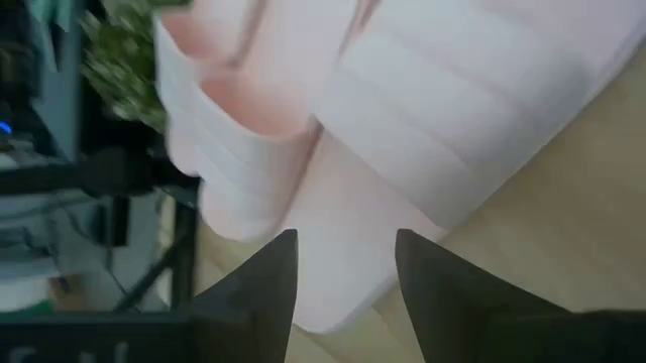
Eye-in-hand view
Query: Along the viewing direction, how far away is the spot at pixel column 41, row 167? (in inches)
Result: 19.9in
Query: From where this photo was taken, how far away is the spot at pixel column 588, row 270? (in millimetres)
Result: 139mm
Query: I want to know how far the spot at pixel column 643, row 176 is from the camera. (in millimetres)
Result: 126mm
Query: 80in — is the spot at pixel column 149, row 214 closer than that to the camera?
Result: yes
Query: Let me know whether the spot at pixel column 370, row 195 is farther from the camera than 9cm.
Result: yes
